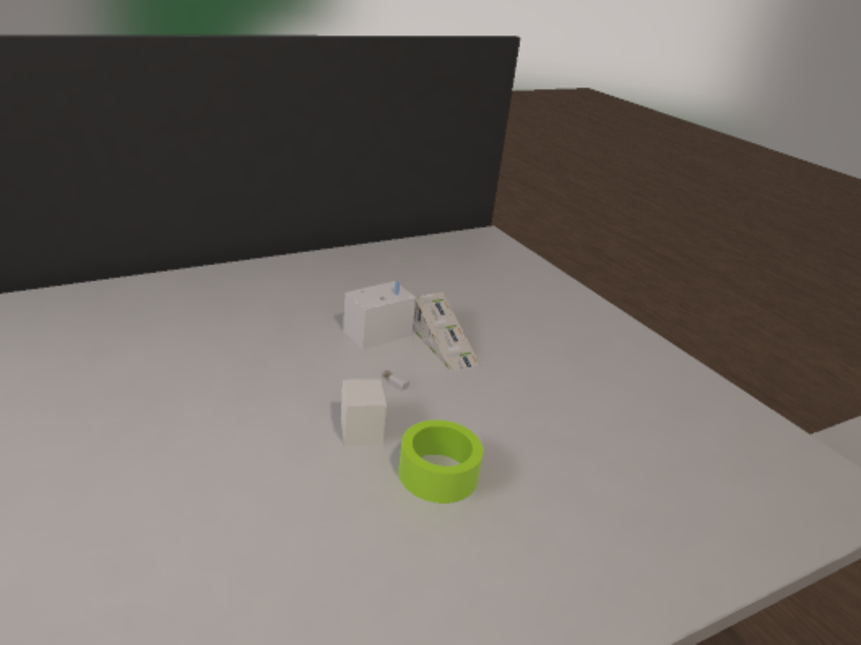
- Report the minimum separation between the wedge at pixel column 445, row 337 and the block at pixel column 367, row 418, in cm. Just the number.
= 17
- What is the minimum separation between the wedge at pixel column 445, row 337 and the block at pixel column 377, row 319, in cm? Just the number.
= 1
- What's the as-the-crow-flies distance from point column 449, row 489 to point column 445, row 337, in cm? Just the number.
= 35
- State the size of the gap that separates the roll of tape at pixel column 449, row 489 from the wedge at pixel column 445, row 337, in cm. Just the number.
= 19
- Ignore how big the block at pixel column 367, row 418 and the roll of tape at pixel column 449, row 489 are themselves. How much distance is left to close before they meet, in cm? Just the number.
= 4
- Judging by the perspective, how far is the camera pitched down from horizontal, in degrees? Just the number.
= 30
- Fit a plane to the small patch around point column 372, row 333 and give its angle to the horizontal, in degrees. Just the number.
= 90
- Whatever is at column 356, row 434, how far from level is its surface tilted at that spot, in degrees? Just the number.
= 90
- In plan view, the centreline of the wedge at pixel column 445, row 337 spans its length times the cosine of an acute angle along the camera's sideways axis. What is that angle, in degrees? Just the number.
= 61
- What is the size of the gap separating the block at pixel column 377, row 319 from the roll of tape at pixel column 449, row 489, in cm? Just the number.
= 25
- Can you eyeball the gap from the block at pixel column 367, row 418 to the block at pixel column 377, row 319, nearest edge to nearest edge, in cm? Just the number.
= 18
